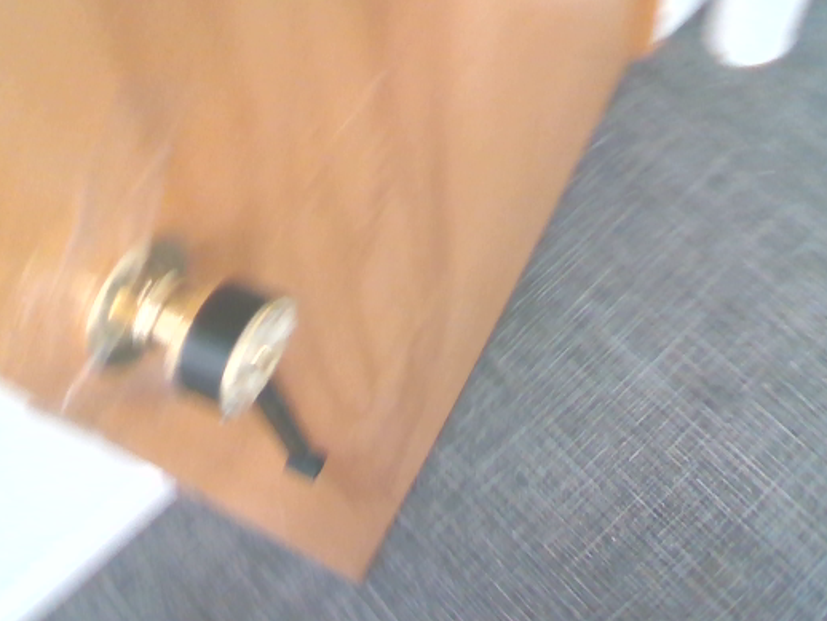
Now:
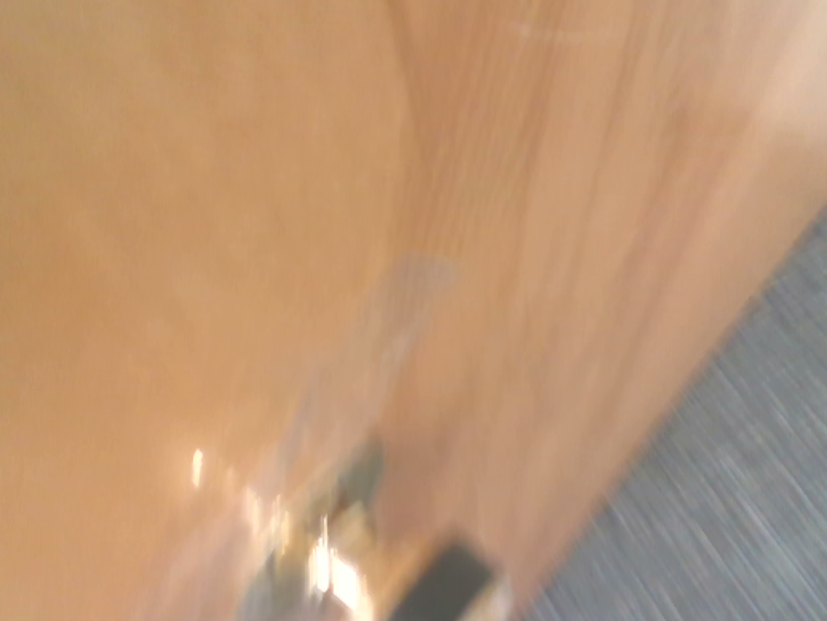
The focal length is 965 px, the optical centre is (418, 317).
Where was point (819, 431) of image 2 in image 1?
[661, 259]
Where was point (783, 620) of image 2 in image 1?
[654, 422]
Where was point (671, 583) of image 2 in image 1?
[556, 412]
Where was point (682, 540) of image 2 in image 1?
[560, 374]
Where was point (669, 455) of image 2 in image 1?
[537, 305]
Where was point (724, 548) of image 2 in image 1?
[596, 374]
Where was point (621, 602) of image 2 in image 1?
[517, 437]
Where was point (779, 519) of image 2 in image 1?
[638, 340]
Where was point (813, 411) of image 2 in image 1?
[653, 242]
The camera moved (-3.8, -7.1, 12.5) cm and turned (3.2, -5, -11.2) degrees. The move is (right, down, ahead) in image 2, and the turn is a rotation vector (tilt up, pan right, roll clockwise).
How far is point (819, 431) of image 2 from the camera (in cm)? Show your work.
Same point in image 1: (661, 259)
Lens distortion: small
Without the rotation = (661, 259) rotated by (-3.2, 5, 11.2) degrees = (754, 370)
Parallax in x = 754 − 819 = -65 px
Pixels from centre = 754 − 418 = 336 px
Depth = (focal length × move right − pixels from centre × move ahead) / parallax = (965 × (-3.8) − 336 × 12.5) / (-65) = (-3667 − 4200) / (-65) = -7867 / (-65) = 121.0 cm
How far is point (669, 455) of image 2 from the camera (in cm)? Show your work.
Same point in image 1: (537, 305)
Lens distortion: small
Without the rotation = (537, 305) rotated by (-3.2, 5, 11.2) degrees = (618, 391)
Parallax in y = 391 − 455 = -64 px
Pixels from centre = 391 − 317 = 74 px
Depth = (focal length × move down − pixels from centre × move ahead) / parallax = (965 × (-7.1) − 74 × 12.5) / (-64) = (-6851.5 − 925) / (-64) = -7776.5 / (-64) = 121.5 cm
